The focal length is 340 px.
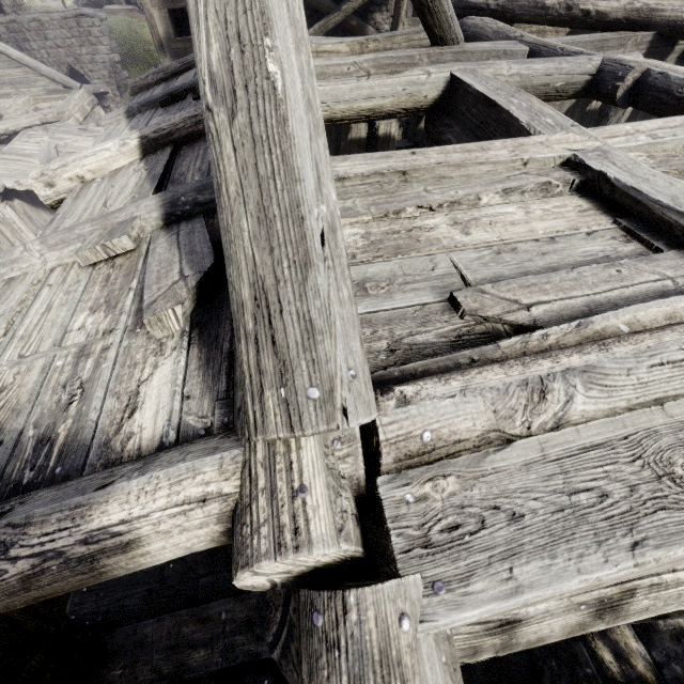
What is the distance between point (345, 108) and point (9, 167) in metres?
13.1

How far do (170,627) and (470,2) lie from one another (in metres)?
11.4

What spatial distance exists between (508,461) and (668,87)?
16.8ft

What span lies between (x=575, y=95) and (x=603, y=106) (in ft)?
10.3

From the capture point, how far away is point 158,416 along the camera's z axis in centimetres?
154

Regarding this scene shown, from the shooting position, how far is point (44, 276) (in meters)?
2.64

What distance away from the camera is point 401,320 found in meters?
1.77

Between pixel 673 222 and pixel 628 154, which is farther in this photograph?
pixel 628 154

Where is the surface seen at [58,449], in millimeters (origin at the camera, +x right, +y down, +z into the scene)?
(-1289, 488, 1554)

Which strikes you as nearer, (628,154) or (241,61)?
(241,61)

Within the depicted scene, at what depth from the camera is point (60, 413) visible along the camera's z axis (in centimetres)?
169

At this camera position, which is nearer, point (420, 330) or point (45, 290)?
point (420, 330)

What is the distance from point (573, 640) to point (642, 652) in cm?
60

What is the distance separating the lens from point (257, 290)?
3.45ft

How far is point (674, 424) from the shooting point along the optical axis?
43.8 inches

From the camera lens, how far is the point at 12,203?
1155 cm

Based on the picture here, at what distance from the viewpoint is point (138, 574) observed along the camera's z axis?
11.8 feet

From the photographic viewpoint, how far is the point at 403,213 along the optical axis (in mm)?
2379

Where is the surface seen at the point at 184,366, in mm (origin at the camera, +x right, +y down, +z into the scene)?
(-782, 119, 1696)

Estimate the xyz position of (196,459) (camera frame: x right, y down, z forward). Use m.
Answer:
(-0.51, 0.41, 1.20)

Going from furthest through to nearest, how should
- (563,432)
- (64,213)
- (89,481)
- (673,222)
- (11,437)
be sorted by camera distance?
1. (64,213)
2. (673,222)
3. (11,437)
4. (89,481)
5. (563,432)

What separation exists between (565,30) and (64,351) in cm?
1092

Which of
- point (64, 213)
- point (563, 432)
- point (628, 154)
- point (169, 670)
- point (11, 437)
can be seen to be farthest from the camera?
point (64, 213)
